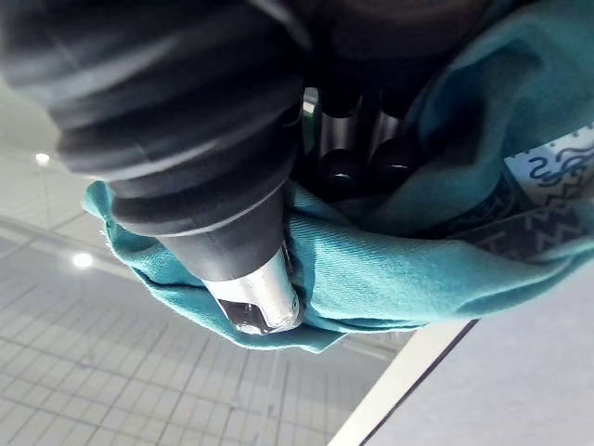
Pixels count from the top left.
The front-to-back separation from pixel x=379, y=233 back to pixel x=332, y=334 is 0.034 meters.
Seen from the camera, pixel x=166, y=267 lies at a depth of 0.089 meters.
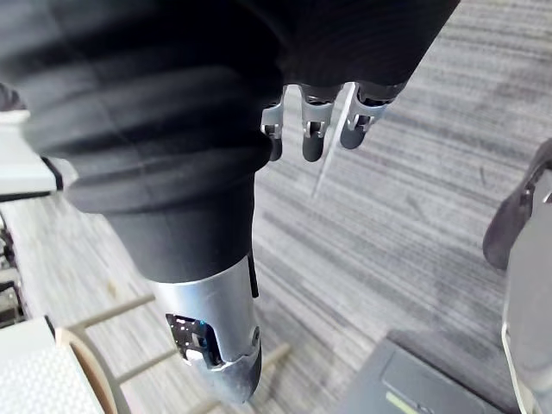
The front-to-back separation from pixel x=182, y=347 back to pixel x=370, y=247 is 0.459 meters.
Seen from the camera, pixel x=77, y=336 lies at a depth of 0.566 meters.
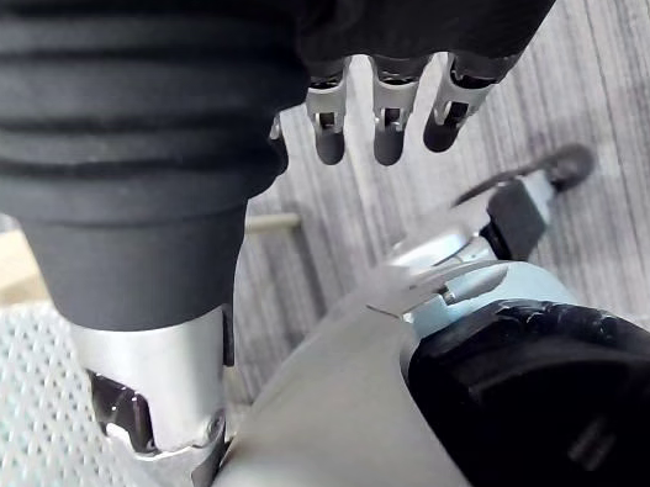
Seen from the camera, pixel x=223, y=342 lies at a depth of 0.066 meters.
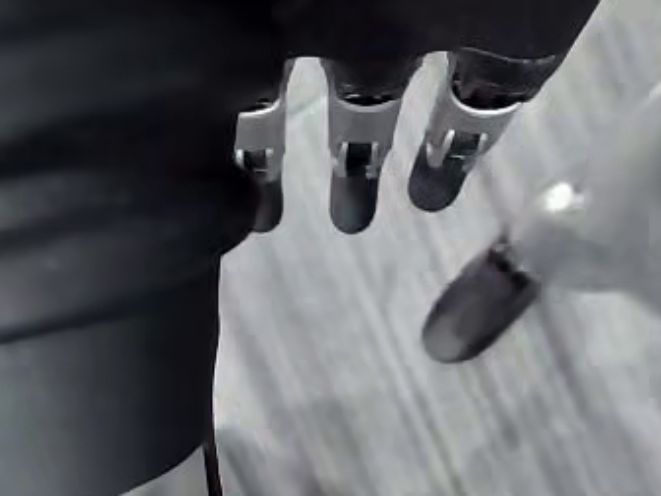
Seen from the camera, pixel x=435, y=170 lies at a depth of 0.169 meters.
